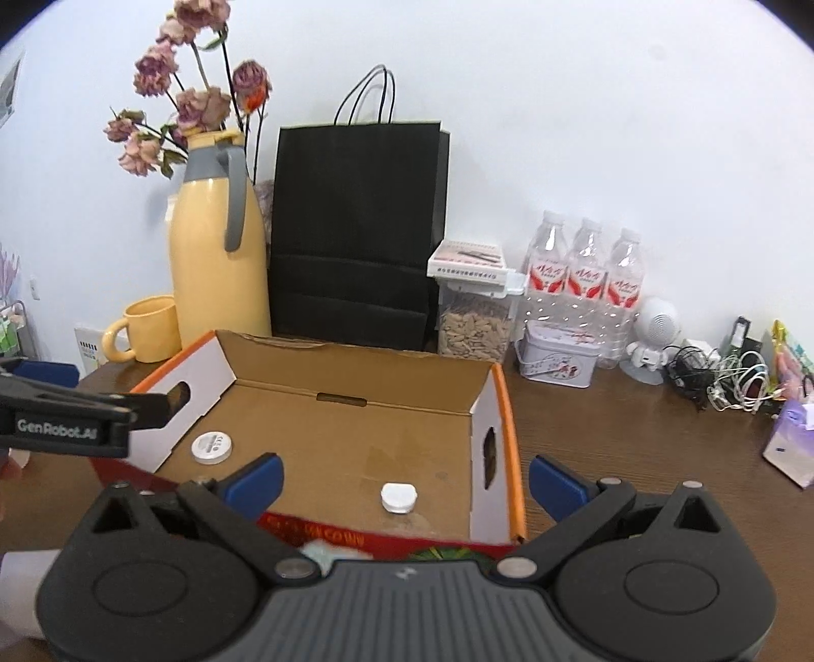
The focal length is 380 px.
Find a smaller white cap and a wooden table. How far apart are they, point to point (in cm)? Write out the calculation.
Smaller white cap: at (400, 498), depth ≈ 29.2 cm
Wooden table: at (636, 423), depth ≈ 42.6 cm
Gap across the image ≈ 30.7 cm
Depth gap = 42.6 - 29.2 = 13.4 cm
Total distance = √(gap across the image² + depth gap²) = √(30.7² + 13.4²) = 33.5 cm
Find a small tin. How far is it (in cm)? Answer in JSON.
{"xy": [557, 359], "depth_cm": 48.8}
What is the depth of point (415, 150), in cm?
43.1
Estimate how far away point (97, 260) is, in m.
0.790
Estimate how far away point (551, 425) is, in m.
0.416
